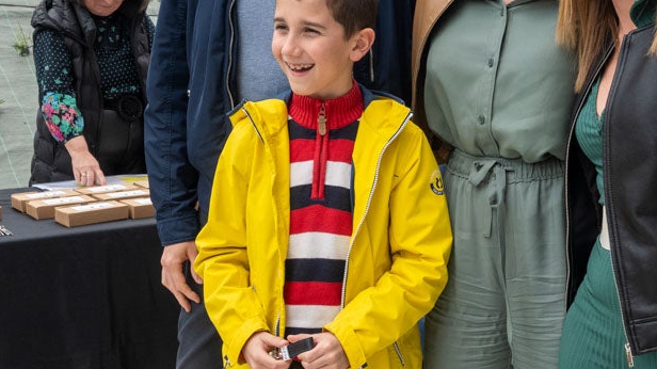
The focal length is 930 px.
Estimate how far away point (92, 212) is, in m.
2.721
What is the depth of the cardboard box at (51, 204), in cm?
278.7
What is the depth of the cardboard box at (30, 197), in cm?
291.2
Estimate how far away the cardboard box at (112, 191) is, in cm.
297.1
